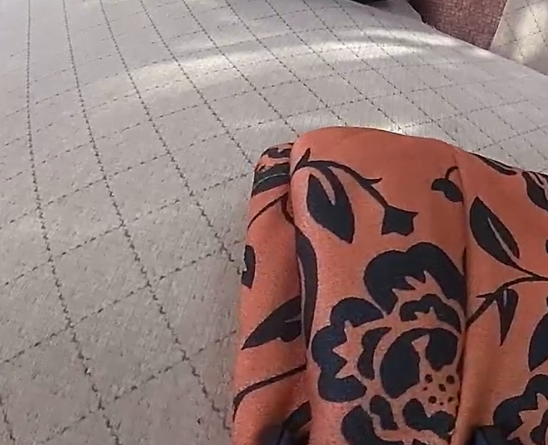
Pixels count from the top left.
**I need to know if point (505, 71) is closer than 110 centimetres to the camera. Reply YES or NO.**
YES

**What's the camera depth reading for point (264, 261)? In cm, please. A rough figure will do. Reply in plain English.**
The range from the camera to point (264, 261) is 14 centimetres.

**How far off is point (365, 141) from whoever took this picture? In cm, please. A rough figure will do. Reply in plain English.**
Point (365, 141) appears at a camera distance of 15 centimetres.

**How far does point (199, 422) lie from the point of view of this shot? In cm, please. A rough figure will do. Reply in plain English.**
The picture puts point (199, 422) at a depth of 13 centimetres.

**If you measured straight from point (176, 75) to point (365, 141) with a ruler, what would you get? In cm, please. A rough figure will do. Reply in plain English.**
Going straight from point (176, 75) to point (365, 141) covers 19 centimetres.

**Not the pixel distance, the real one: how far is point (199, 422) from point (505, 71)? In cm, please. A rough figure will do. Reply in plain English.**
The 3D distance between point (199, 422) and point (505, 71) comes to 46 centimetres.

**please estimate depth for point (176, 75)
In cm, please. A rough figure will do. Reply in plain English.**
In camera coordinates, point (176, 75) has a depth of 30 centimetres.

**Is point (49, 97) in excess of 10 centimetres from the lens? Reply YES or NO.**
YES

